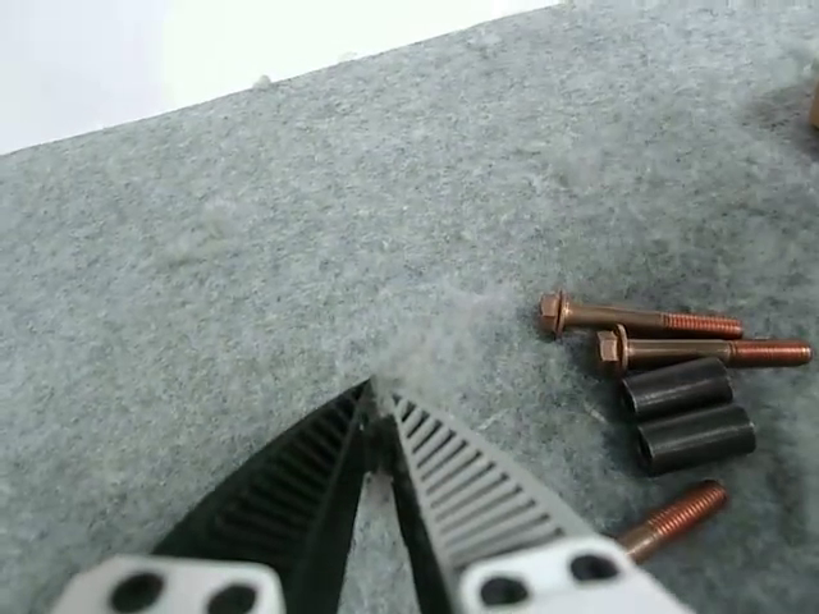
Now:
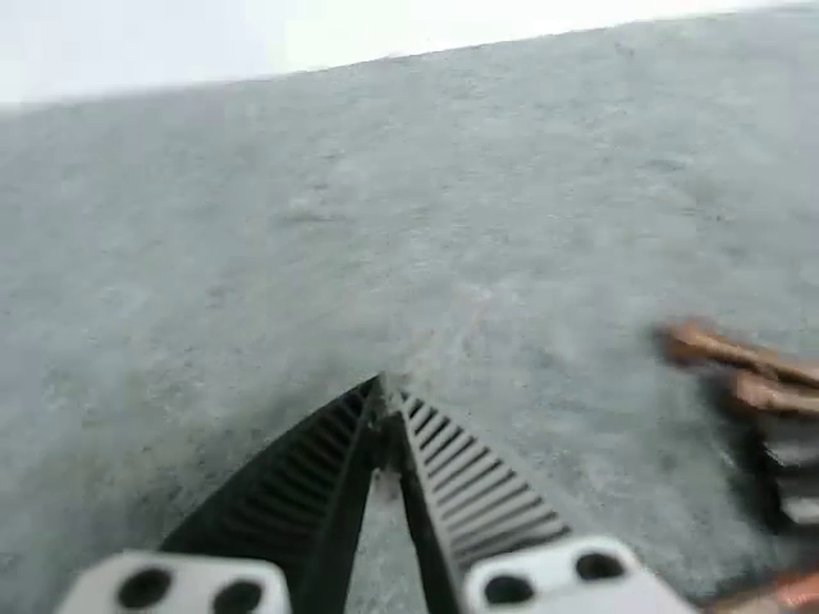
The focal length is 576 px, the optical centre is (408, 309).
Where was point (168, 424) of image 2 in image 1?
[68, 493]
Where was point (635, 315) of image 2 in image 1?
[508, 299]
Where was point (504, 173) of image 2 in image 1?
[377, 184]
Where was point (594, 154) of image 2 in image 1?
[457, 152]
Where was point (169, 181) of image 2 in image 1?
[45, 246]
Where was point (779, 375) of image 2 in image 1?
[637, 330]
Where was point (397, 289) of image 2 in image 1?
[285, 315]
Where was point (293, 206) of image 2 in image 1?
[174, 250]
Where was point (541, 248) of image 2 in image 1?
[418, 251]
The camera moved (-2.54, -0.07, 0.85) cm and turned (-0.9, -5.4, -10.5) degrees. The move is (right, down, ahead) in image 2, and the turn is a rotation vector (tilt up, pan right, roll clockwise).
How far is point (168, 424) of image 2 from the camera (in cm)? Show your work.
Match in image 1: (68, 493)
Lens distortion: small
Corrected for the turn = (68, 493) rotated by (0.9, 5.4, 10.5) degrees = (114, 418)
Parallax in x = 114 - 168 = -54 px
Pixels from centre = 114 - 408 = -294 px
Depth = (focal length * move right - pixels from centre * move ahead) / parallax = (576 * (-2.54) - (-294) * 0.85) / (-54) = (-1463.04 - (-249.9)) / (-54) = -1213.14 / (-54) = 22.5 cm
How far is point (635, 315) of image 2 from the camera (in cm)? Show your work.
Match in image 1: (508, 299)
Lens distortion: small
Corrected for the turn = (508, 299) rotated by (0.9, 5.4, 10.5) degrees = (566, 314)
Parallax in x = 566 - 635 = -69 px
Pixels from centre = 566 - 408 = 158 px
Depth = (focal length * move right - pixels from centre * move ahead) / parallax = (576 * (-2.54) - 158 * 0.85) / (-69) = (-1463.04 - 134.3) / (-69) = -1597.34 / (-69) = 23.1 cm
